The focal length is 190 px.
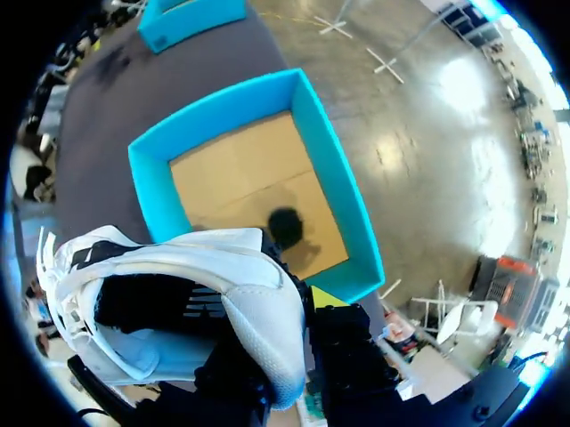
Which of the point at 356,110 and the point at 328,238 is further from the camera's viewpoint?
the point at 356,110

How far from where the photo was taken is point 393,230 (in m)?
1.340

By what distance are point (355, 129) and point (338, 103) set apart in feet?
0.769

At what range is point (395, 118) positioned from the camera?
1.251 metres

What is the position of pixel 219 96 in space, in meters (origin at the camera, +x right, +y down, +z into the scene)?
(-0.112, -0.176, 0.211)

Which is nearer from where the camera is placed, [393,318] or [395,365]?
[395,365]

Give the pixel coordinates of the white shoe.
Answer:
(240,293)

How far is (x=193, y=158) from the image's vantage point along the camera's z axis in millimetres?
334

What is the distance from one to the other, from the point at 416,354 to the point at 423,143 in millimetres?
2272

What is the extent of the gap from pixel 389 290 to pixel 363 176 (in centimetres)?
98.9

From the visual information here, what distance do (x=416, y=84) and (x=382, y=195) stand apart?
1351 millimetres

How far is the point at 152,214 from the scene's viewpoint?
0.222 m

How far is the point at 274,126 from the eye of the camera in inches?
13.88

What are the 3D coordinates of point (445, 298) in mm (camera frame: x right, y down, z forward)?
(1782, 959, 1577)

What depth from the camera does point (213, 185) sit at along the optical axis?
0.348m

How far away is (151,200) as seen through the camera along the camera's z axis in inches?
9.05

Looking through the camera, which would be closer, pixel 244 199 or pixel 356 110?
pixel 244 199

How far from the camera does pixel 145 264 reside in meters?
0.072
